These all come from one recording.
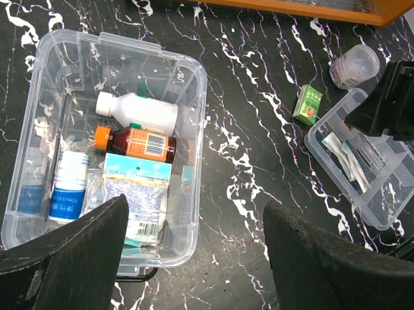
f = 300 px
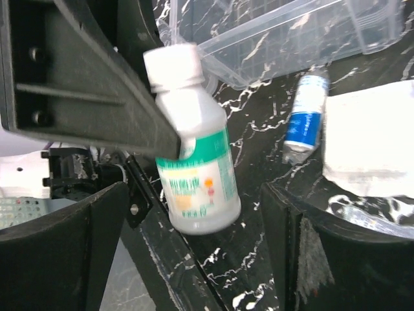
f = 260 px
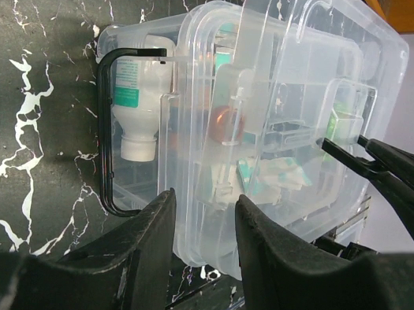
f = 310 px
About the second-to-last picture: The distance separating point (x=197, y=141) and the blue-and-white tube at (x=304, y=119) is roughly 19.4 centimeters.
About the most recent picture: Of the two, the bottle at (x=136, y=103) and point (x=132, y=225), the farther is the bottle at (x=136, y=103).
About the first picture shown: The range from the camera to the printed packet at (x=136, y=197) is 34.5 centimeters.
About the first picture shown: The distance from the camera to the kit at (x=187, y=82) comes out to 34.0 centimeters.
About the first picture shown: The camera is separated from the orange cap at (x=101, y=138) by 35.6 centimeters.
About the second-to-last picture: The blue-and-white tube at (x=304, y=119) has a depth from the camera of 27.8 centimeters.
